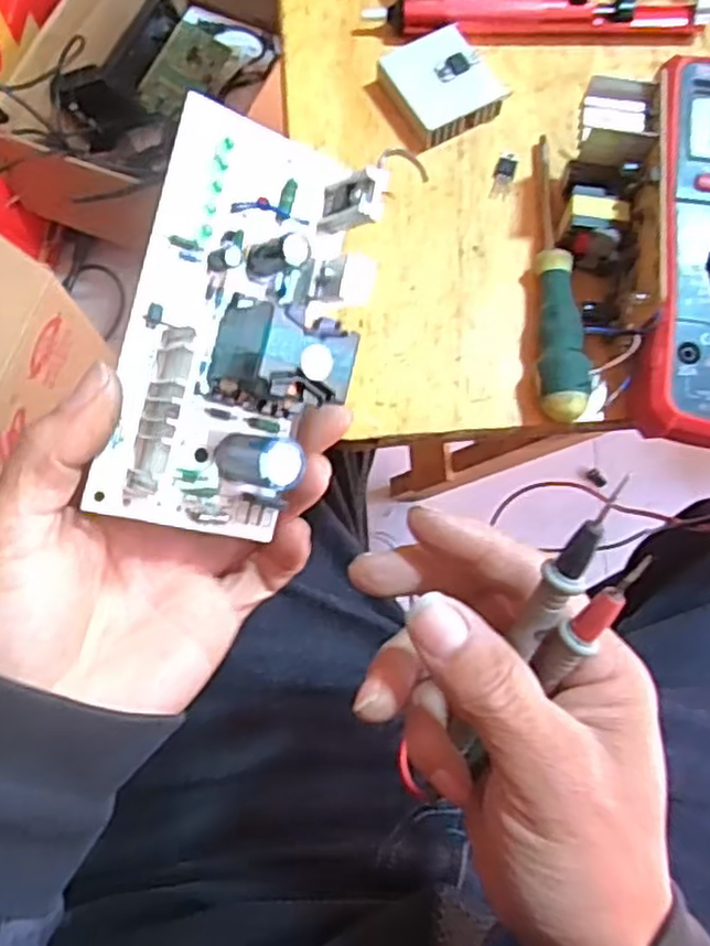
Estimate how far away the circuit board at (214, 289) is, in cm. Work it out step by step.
Edges: (291, 139), (191, 531)
Actual span parallel to the image plane ≈ 13.9 cm
Span in the image = √((291 - 191)² + (531 - 139)²) = 405 px
Focal length ≈ 770 px
Depth = focal length × actual span / span in the image = 770 × 13.9 / 405 = 26.4 cm
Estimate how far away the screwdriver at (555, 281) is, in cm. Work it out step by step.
Edges: (546, 141), (548, 421)
Actual span parallel to the image plane ≈ 13.5 cm
Span in the image = √((548 - 546)² + (421 - 141)²) = 280 px
Depth = focal length × actual span / span in the image = 770 × 13.5 / 280 = 37.1 cm
